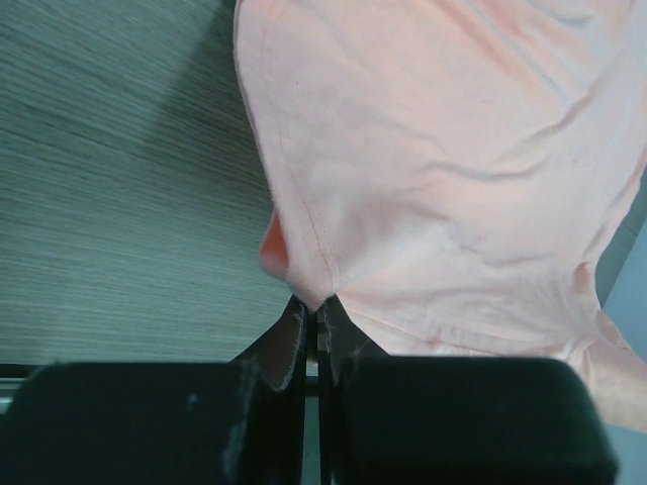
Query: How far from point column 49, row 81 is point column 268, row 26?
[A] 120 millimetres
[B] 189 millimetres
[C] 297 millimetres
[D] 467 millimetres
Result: [A] 120 millimetres
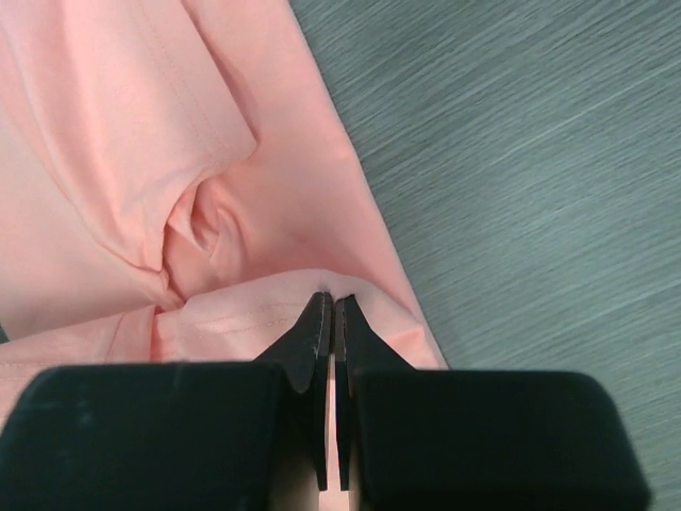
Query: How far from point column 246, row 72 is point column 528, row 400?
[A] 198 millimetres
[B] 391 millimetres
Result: [A] 198 millimetres
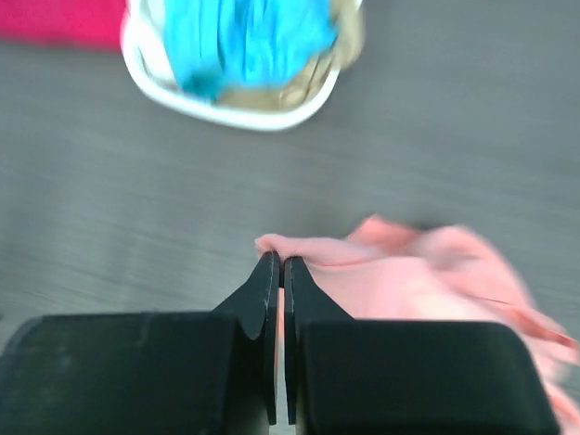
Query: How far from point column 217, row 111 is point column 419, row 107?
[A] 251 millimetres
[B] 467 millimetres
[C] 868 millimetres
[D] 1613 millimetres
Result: [A] 251 millimetres
